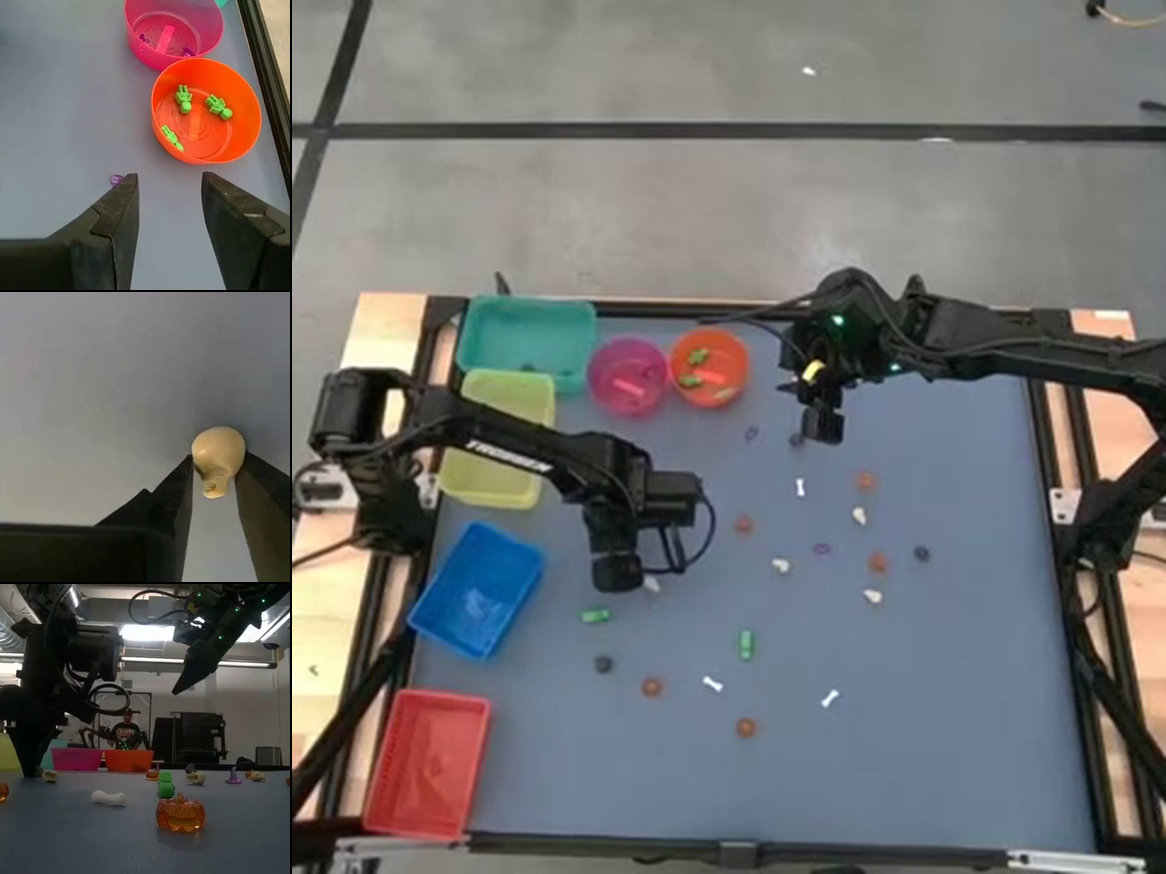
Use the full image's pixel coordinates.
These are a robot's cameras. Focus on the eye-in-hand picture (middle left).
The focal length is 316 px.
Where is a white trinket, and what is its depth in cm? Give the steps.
Pixel: (217, 454)
Edges: (194, 462), (243, 462)
Size in the image = 243 - 194 = 49 px
True size ≈ 1.5 cm
Depth = focal length * true size / size in the image = 316 * 1.5 / 49 = 9.7 cm
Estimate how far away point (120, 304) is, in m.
0.088
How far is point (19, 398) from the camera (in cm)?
10.5
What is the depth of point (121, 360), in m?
0.094
